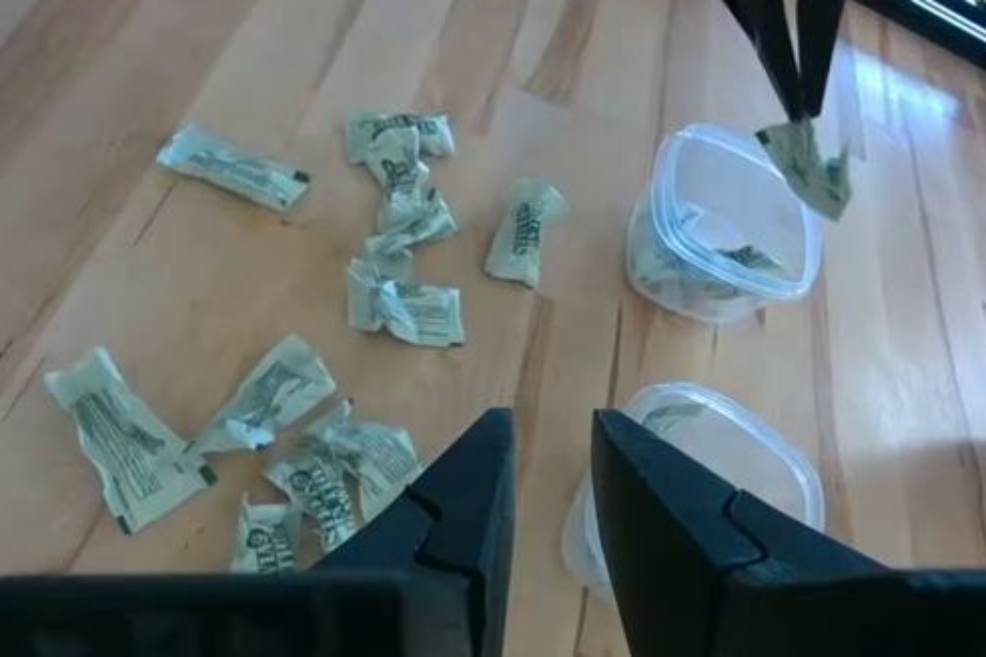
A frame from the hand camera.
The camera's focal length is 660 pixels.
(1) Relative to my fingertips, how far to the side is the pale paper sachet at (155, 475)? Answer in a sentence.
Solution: Measured left/right from the fingertips, the pale paper sachet at (155, 475) sits 130 mm left.
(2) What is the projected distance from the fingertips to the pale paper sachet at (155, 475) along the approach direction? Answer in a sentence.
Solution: The fingertips would draw even with the pale paper sachet at (155, 475) after a forward move of 93 mm.
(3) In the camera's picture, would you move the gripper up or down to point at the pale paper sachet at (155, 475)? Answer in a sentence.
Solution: From the wrist cam's viewpoint, getting the tool on the pale paper sachet at (155, 475) means going down.
